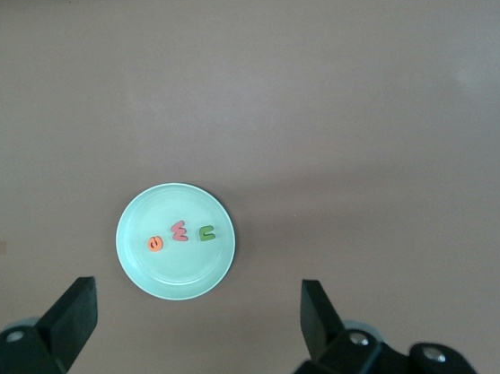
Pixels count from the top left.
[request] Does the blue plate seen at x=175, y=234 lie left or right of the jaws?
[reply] left
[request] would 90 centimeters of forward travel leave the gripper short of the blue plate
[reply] no
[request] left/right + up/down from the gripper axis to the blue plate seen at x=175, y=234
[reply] 6.9 centimeters to the left, 11.6 centimeters down
